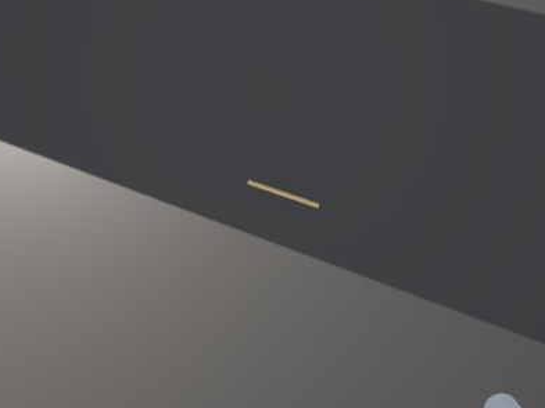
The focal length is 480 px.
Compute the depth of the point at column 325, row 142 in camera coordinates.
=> 316 millimeters
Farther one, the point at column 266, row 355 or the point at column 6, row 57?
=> the point at column 266, row 355
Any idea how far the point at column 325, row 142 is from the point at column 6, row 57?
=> 210 millimeters
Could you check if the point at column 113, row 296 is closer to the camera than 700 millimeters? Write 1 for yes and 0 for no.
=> 1
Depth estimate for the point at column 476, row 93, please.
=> 310 millimeters
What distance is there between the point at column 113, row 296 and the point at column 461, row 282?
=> 247 millimeters
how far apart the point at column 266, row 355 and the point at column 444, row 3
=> 266 millimeters
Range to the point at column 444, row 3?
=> 296 millimeters
